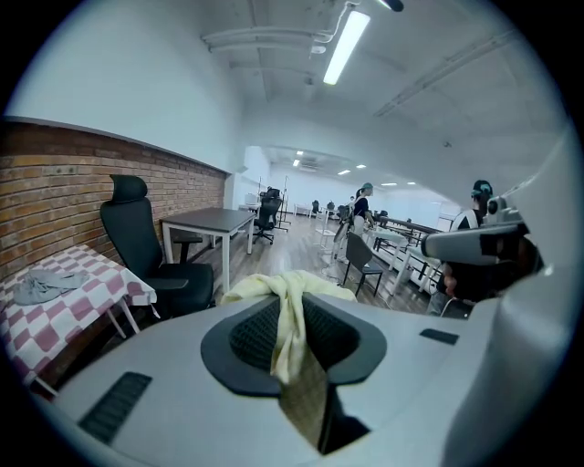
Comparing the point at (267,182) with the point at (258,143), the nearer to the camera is the point at (258,143).
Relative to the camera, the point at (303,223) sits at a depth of 564 centimetres.
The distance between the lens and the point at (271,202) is 273 centimetres.
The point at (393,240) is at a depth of 224 centimetres.
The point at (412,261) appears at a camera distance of 243 centimetres.
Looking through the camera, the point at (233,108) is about 178 centimetres away.
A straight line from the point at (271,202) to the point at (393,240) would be 250 centimetres long.
